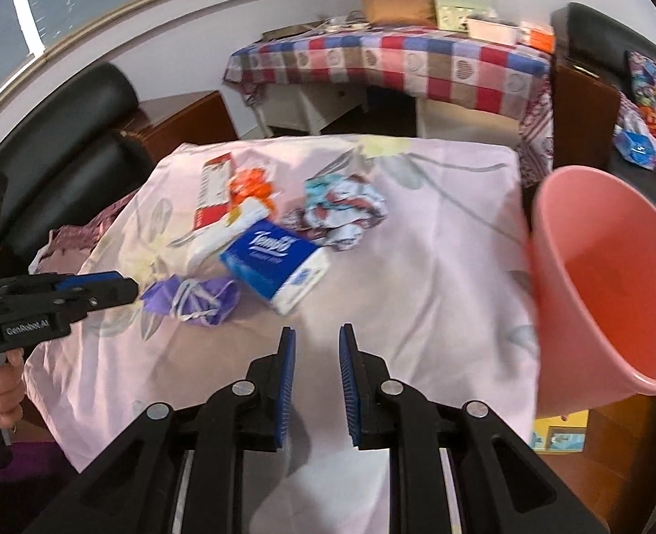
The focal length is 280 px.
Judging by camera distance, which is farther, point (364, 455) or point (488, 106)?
point (488, 106)

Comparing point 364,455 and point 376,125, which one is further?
point 376,125

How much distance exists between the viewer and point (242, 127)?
132.6 centimetres

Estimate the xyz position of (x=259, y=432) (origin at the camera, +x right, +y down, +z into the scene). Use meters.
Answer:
(-0.017, 0.043, 0.063)

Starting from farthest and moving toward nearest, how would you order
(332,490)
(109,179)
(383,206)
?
(109,179), (383,206), (332,490)

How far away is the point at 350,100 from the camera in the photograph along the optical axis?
1.25m

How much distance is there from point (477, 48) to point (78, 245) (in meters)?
1.15

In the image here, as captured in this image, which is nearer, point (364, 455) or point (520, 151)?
point (364, 455)

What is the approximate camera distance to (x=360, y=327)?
0.612 feet

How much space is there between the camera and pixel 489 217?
21.2cm

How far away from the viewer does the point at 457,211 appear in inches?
8.93

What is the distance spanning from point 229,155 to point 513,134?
77.0 centimetres

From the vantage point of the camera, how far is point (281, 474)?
0.13m

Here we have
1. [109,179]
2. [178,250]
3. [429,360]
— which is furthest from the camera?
[109,179]

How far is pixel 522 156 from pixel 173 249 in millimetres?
813

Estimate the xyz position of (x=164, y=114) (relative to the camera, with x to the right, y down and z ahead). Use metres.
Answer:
(-0.326, -0.307, 0.440)

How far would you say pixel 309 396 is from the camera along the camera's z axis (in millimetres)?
163

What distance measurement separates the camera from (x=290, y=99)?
109.3 cm

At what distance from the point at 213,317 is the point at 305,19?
178.9 cm

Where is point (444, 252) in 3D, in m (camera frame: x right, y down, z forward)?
(0.090, -0.010, 0.205)

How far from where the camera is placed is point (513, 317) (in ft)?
0.52

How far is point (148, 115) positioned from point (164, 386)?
63.9cm

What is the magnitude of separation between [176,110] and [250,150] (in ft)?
0.82
